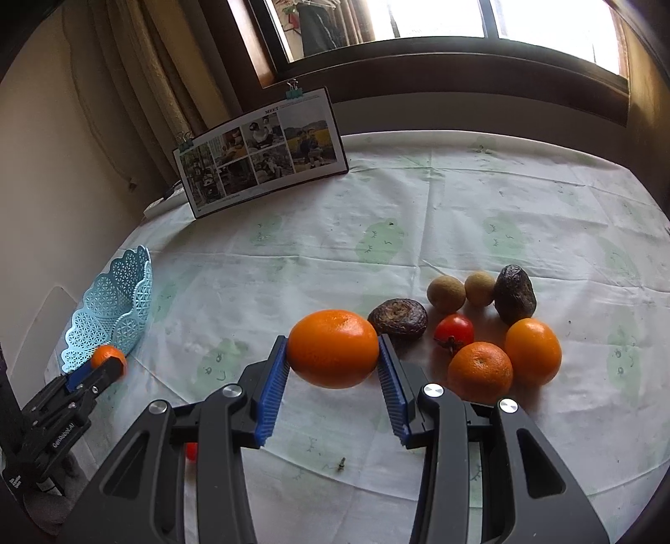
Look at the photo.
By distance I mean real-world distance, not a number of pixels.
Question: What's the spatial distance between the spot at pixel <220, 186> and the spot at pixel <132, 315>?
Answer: 0.270 m

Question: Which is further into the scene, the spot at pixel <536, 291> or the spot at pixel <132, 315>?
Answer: The spot at pixel <132, 315>

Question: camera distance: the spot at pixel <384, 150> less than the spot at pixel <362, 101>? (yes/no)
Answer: Yes

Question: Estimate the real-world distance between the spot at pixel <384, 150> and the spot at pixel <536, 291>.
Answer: 0.334 m

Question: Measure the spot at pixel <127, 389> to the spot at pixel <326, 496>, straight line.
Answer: 0.243 m

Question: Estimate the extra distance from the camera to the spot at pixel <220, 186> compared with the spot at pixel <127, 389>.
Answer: 0.200 m

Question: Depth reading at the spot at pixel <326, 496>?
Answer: 0.112 m

